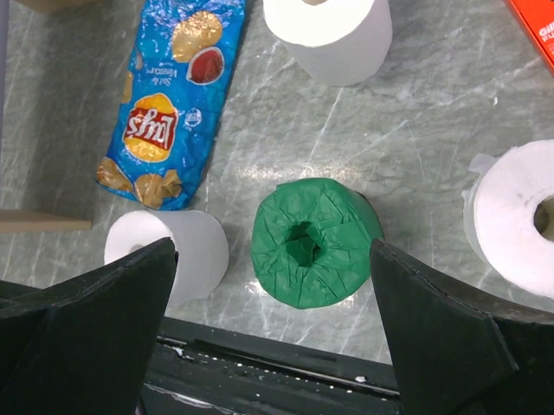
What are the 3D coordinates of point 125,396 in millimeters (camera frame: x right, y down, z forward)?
(-49, 59, 104)

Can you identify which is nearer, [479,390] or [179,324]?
[479,390]

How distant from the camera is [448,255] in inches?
13.59

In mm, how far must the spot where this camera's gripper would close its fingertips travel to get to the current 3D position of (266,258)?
159

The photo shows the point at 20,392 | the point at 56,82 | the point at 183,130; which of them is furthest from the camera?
the point at 56,82

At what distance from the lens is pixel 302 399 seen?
1.314 ft

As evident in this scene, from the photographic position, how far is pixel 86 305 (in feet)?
0.28

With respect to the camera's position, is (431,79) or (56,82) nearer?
(431,79)

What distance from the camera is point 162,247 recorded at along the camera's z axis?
0.13m

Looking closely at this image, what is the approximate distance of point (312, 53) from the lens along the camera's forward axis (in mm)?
318

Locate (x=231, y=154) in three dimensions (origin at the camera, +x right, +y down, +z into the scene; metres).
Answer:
(-0.069, -0.068, 0.452)

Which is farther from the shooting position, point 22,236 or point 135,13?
point 22,236

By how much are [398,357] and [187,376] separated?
1.432 ft

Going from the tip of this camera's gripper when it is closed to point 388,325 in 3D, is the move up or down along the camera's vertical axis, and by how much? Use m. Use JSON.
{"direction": "down", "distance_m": 0.025}

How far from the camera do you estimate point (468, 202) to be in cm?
28.5

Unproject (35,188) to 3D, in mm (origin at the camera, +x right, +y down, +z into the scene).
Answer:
(-460, -33, 622)

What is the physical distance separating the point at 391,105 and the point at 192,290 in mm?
308

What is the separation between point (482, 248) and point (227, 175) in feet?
1.02

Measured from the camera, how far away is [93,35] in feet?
1.87

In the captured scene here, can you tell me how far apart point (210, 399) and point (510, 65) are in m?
0.52

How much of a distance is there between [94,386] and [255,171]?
1.187 feet

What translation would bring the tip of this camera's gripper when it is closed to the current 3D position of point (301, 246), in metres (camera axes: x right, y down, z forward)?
(0.021, 0.019, 0.159)

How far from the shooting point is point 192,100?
44.9 centimetres

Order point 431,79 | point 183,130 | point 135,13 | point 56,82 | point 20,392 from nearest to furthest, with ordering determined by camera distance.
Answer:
point 20,392
point 431,79
point 183,130
point 135,13
point 56,82

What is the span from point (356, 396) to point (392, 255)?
0.33 metres

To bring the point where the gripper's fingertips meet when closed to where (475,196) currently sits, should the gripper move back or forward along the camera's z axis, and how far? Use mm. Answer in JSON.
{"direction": "forward", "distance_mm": 101}

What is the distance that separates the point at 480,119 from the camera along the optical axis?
33.7 centimetres
